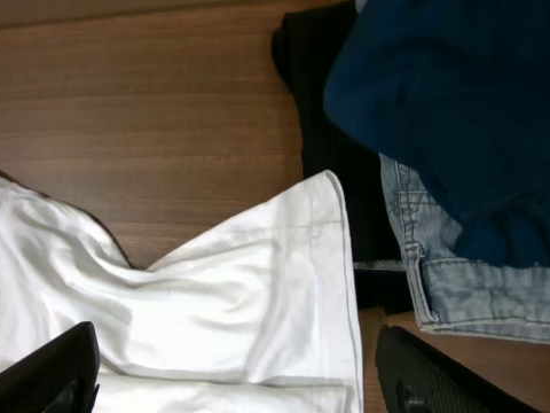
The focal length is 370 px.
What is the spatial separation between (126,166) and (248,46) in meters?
0.169

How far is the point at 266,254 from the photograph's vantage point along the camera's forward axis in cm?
32.1

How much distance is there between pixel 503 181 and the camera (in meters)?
0.204

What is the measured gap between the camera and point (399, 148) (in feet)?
0.818

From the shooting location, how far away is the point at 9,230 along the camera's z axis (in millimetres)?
349

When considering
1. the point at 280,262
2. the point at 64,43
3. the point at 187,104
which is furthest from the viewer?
the point at 64,43

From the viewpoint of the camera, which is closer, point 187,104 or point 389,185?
point 389,185

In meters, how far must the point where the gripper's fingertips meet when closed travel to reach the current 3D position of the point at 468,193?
0.161

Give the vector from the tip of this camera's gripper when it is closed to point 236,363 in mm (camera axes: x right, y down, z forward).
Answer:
(-24, 94, 210)

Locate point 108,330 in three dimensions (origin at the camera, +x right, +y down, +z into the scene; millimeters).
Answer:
(-149, 111, 319)

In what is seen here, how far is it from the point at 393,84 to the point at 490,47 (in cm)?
5.7

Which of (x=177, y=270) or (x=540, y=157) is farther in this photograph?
(x=177, y=270)

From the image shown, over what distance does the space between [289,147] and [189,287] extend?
0.153 metres

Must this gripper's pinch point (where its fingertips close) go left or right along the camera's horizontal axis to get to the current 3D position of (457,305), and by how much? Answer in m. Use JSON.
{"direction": "right", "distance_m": 0.114}

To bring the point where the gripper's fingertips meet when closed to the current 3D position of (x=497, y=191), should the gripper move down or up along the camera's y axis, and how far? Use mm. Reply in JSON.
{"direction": "up", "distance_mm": 43}

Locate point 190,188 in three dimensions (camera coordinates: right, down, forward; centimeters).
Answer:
(-7.9, -1.6, 34.1)

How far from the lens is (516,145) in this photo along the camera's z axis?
211mm

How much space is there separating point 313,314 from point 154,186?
18.5 centimetres

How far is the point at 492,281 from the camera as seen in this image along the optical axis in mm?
233

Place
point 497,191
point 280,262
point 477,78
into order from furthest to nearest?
1. point 280,262
2. point 477,78
3. point 497,191

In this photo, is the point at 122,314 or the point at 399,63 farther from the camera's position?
the point at 122,314

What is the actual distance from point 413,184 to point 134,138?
0.845 feet

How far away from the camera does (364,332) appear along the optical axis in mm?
302

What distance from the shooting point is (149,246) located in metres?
0.333

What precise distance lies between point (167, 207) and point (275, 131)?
0.122 meters

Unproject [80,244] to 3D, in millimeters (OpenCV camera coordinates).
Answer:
(-185, 37, 339)

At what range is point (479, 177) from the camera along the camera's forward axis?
0.679 ft
